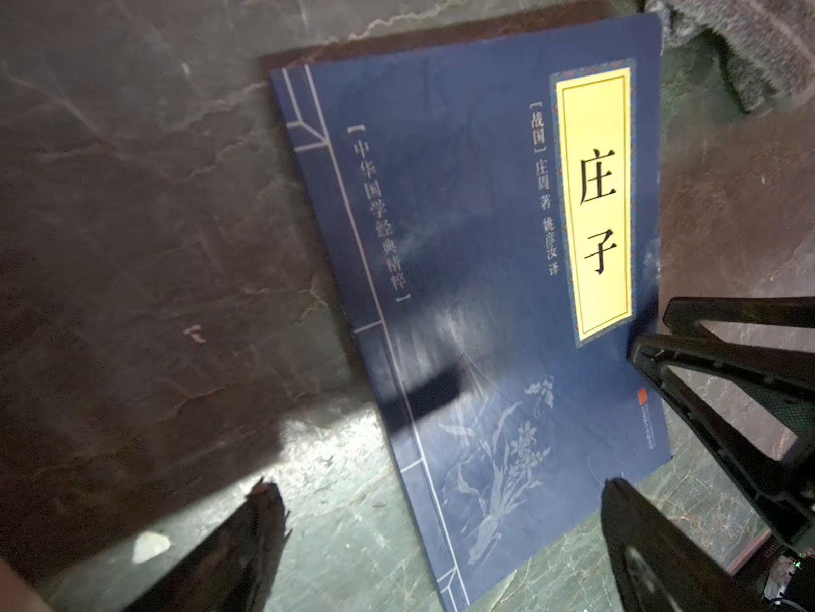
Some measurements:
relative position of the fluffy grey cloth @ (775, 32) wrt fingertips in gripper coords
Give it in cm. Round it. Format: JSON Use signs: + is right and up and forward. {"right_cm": 13, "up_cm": 12, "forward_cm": 10}
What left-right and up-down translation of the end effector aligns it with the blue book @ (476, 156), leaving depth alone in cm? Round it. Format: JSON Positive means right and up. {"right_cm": 1, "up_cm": 8}
